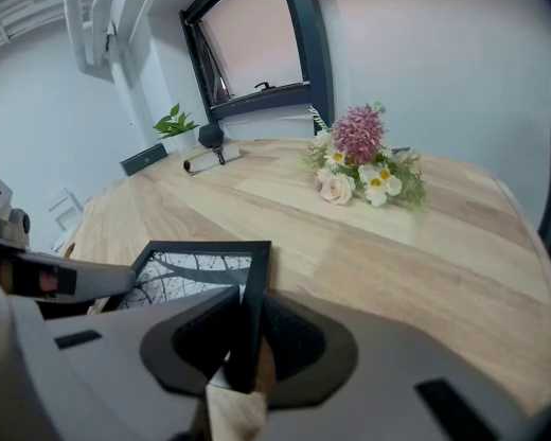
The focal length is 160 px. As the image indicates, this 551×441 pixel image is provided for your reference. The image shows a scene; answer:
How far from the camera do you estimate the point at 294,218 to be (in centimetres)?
18.3

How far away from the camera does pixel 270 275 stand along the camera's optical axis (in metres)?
0.130

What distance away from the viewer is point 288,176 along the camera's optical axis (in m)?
0.269

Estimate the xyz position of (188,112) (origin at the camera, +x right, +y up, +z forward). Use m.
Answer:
(-0.621, 0.787, 0.920)

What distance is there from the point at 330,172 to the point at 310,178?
0.194 ft

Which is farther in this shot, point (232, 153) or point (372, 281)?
point (232, 153)

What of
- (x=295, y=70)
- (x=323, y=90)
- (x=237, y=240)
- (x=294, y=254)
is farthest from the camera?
(x=295, y=70)

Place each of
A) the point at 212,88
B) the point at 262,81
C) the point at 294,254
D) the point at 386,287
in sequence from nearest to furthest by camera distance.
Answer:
the point at 386,287 < the point at 294,254 < the point at 262,81 < the point at 212,88

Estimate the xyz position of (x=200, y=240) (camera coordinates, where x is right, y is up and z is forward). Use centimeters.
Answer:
(-8.8, -2.4, 17.8)

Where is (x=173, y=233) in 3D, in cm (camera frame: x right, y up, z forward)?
(-13.9, -1.9, 19.3)

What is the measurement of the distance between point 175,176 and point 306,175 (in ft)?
1.195

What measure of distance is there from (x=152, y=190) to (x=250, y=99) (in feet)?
2.709

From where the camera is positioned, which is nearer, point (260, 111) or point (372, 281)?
point (372, 281)

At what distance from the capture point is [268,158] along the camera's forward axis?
362mm

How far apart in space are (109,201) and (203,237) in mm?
502

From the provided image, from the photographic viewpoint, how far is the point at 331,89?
0.574 metres

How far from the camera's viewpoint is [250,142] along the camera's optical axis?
21.21 inches

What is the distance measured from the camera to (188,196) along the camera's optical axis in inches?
10.78

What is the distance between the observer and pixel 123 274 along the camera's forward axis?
0.360 feet

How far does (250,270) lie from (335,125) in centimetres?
20.6

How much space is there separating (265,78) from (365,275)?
115.7cm

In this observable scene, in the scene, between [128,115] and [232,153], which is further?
[128,115]

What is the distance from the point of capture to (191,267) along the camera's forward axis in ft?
0.425
